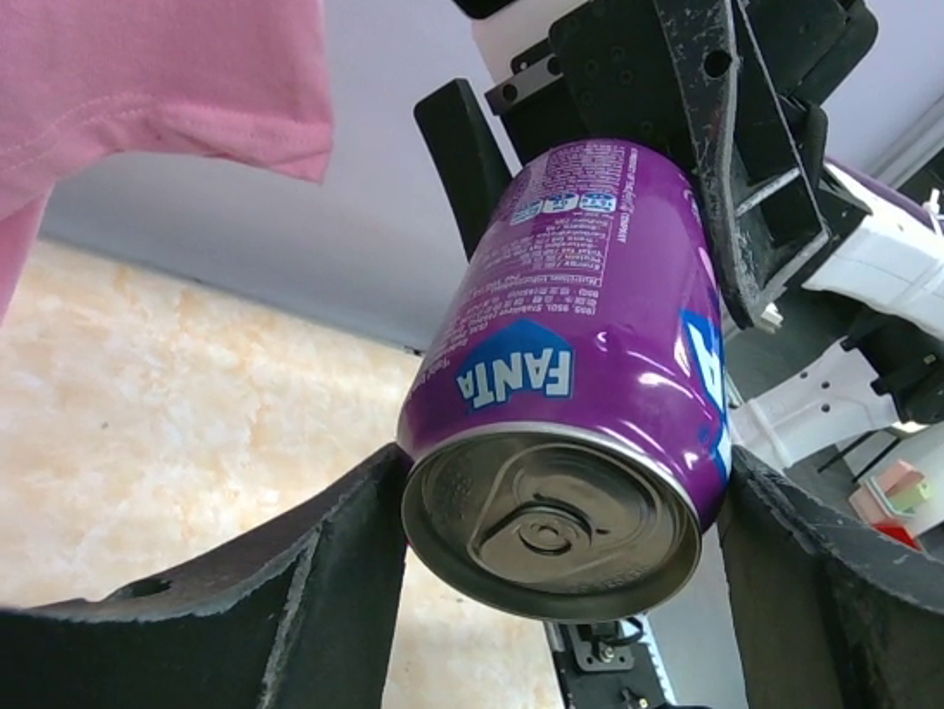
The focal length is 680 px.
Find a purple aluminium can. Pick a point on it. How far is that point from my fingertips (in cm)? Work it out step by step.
Where the fingertips would meet: pixel (566, 461), depth: about 14.9 cm
Purple aluminium can: pixel (566, 441), depth: about 10.9 cm
Ahead = object depth - fingertip depth = 10.9 - 14.9 = -4.0 cm
Right of the fingertips: about 0.0 cm
Down from the fingertips: about -0.8 cm
Straight-line distance = sqrt(ahead^2 + right^2 + down^2) = sqrt((-4.0)^2 + 0.0^2 + (-0.8)^2) = 4.1 cm
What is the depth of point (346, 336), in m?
0.685
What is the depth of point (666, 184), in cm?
16.3
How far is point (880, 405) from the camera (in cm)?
50.9
